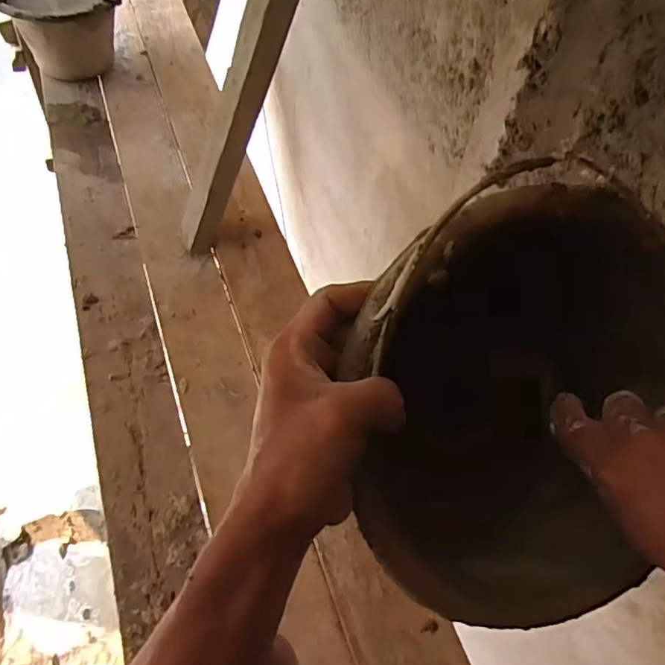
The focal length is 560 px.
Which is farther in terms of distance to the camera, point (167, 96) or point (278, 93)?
point (278, 93)

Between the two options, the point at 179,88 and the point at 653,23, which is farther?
the point at 179,88

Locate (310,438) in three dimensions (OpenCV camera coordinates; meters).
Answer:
(-0.011, 0.047, 0.252)

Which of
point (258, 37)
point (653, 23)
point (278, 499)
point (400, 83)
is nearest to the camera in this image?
point (278, 499)

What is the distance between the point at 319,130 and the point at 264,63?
0.94 m

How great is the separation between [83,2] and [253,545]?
3.799ft

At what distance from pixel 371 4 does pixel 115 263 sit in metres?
0.69

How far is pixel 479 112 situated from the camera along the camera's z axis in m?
0.85

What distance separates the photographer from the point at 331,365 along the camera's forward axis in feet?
0.97

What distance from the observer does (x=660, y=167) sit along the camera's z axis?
59.1cm

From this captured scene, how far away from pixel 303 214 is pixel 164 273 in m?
1.21

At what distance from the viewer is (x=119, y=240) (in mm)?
940

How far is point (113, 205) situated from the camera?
98.7 centimetres

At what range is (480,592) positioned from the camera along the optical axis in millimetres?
346

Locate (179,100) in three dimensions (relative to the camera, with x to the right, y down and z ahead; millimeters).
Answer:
(-312, -470, 1127)

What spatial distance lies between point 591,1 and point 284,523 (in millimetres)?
633

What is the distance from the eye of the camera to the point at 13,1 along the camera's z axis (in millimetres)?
1078

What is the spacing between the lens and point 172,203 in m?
1.02

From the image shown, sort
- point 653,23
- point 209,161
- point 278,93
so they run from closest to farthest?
point 653,23, point 209,161, point 278,93

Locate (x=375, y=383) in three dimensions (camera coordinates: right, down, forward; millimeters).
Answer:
(20, 24, 266)

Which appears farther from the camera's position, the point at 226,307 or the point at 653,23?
the point at 226,307

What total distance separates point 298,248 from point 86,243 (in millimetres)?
1290

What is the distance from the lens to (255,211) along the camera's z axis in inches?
37.79
